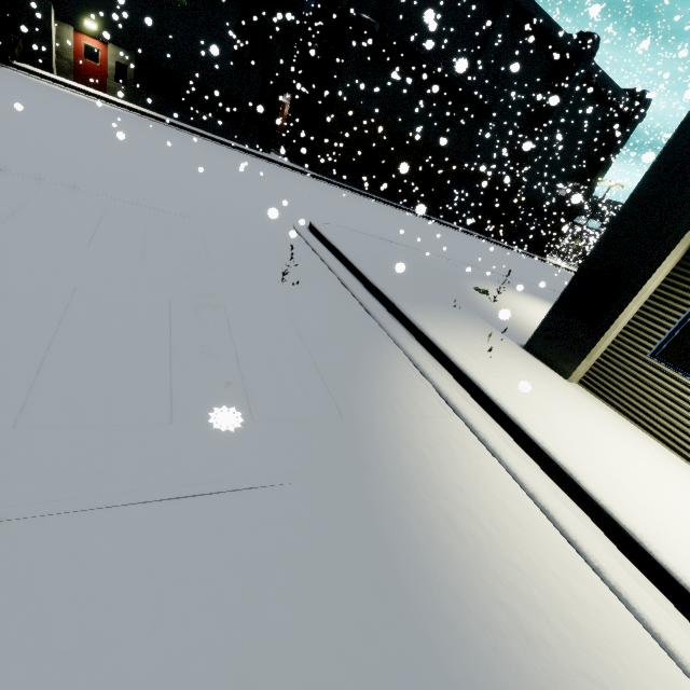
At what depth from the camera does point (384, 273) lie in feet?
23.5

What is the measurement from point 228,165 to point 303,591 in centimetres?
1618

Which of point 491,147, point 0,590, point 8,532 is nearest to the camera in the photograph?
point 0,590

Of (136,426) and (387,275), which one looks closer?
(136,426)

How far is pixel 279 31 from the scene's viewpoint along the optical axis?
67.8 feet

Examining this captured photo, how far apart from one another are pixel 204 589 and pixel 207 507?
1.43ft

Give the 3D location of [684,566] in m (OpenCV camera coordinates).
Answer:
(2.54, 1.66, 2.58)

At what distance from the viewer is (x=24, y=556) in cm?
154

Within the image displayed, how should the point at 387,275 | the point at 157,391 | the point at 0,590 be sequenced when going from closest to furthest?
the point at 0,590 → the point at 157,391 → the point at 387,275

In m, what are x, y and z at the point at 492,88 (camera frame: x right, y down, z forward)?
(11.96, -20.80, 28.03)

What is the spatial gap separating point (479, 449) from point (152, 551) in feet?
9.54

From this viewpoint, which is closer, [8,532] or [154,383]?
[8,532]

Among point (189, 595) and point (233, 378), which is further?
point (233, 378)

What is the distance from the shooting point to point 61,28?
57.7 feet

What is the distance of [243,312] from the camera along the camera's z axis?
4.15 metres

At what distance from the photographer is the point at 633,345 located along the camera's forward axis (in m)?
4.93

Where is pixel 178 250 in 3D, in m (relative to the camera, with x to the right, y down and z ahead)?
(-2.43, -1.38, 5.04)

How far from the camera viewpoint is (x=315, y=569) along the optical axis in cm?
193

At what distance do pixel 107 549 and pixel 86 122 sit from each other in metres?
14.7

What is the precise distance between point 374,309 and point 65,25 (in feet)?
80.7

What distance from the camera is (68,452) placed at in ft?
6.57

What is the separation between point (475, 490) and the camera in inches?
116

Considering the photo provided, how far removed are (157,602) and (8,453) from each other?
119 cm
